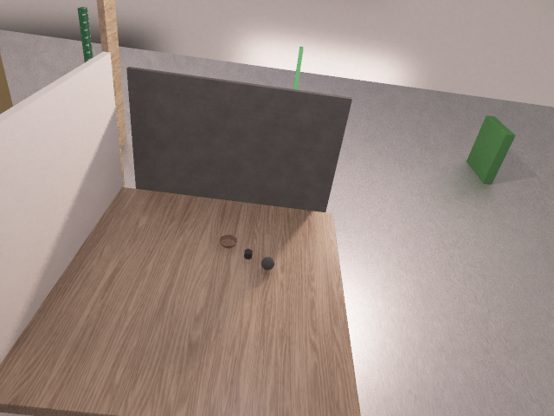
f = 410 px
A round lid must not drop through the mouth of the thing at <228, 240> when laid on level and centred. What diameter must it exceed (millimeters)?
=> Roughly 51 millimeters.
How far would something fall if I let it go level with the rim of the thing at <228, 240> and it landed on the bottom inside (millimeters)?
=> Roughly 12 millimeters.
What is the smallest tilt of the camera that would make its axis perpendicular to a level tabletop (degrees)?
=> Roughly 56°.
